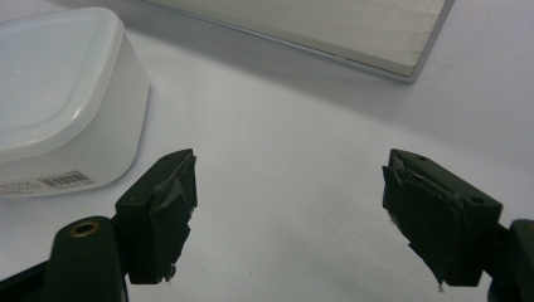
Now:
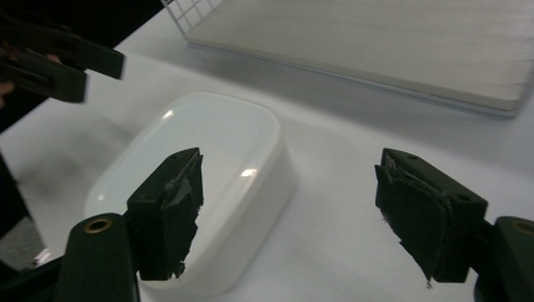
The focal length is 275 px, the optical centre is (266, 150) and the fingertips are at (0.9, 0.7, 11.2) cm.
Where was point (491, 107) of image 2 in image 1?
[395, 72]
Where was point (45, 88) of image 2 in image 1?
out of view
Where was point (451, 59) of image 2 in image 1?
[365, 26]
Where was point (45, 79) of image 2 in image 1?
out of view
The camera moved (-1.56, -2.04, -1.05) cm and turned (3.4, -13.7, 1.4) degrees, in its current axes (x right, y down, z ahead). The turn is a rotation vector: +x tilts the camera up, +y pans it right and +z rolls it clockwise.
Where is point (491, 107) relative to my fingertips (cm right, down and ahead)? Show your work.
In image 1: (395, 72)
Lens distortion: small
With the camera's turn undone = (395, 72) rotated by (-3.4, 13.7, -1.4) degrees = (482, 74)
Parallax in y = 74 - 107 = -33 px
Pixels from centre = 74 - 150 = -76 px
Depth = (focal length × move down - pixels from centre × move ahead) / parallax = (275 × (-2.04) - (-76) × (-1.05)) / (-33) = (-561 - 79.8) / (-33) = -640.8 / (-33) = 19.4 cm
Right of the camera ≈ 16.1 cm
Down from the camera ≈ -3.1 cm
Offset = (right, down, depth) - fingertips = (16.1, -3.1, 19.4) - (0.9, 0.7, 11.2) = (15.2, -3.8, 8.2) cm
Between the fingers? no
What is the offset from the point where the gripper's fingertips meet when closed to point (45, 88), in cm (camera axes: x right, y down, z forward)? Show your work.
In image 1: out of view, so can't triangulate
Depth by eye ≈ 19.1 cm
Right of the camera ≈ -15.5 cm
Down from the camera ≈ -4.4 cm
Offset = (right, down, depth) - fingertips = (-15.5, -4.4, 19.1) - (0.9, 0.7, 11.2) = (-16.4, -5.1, 7.9) cm
Between the fingers? no
